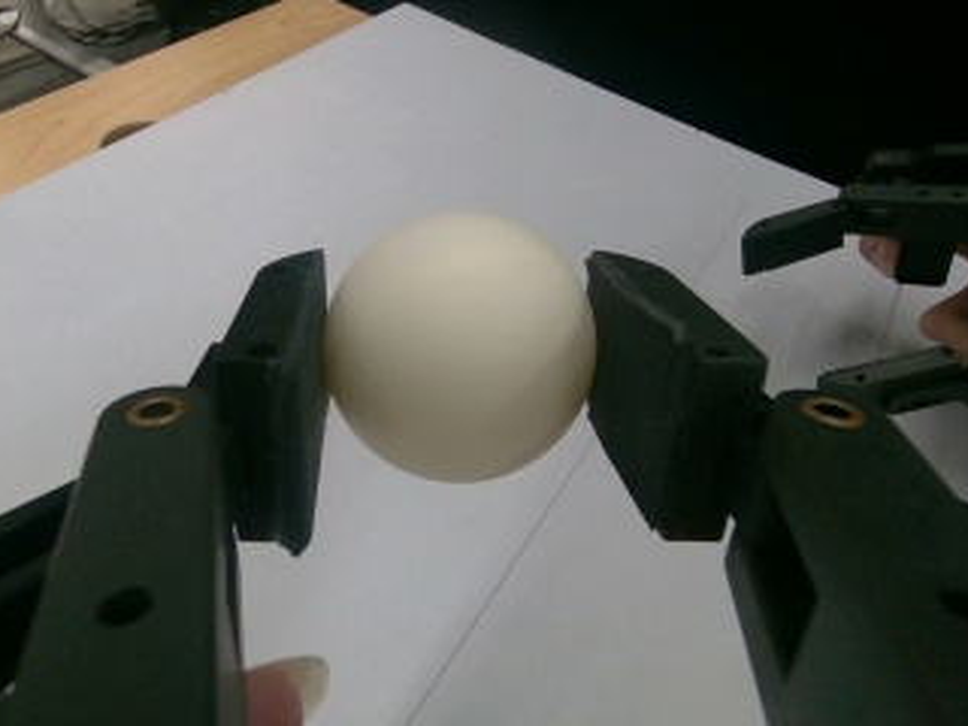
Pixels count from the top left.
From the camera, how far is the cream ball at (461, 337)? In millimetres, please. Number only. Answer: 99
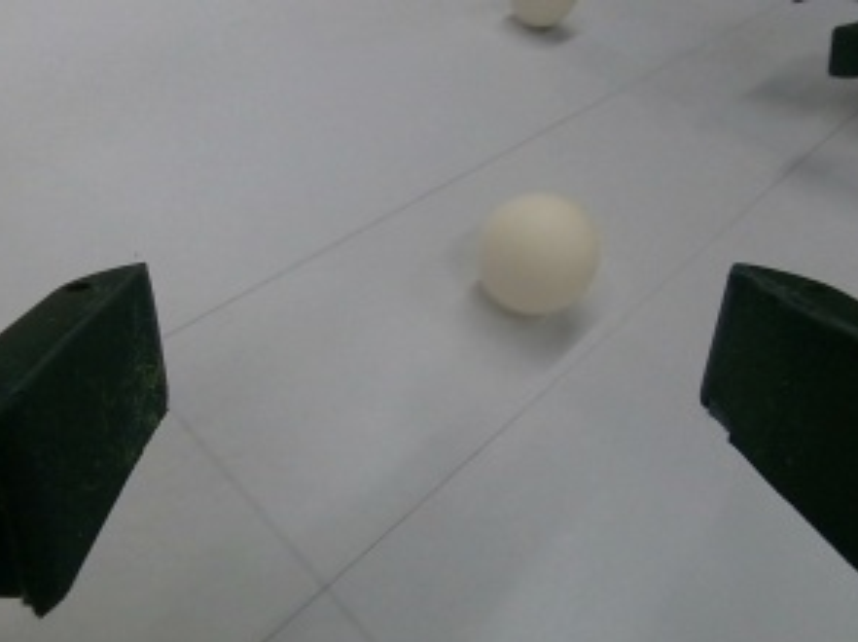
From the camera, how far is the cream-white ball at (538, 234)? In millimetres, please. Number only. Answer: 198
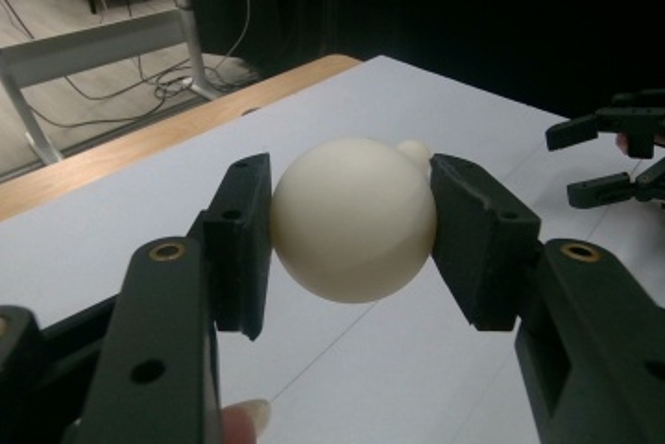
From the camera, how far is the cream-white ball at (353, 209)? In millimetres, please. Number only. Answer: 99
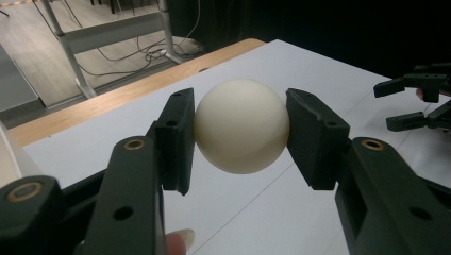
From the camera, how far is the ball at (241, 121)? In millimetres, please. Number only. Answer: 99
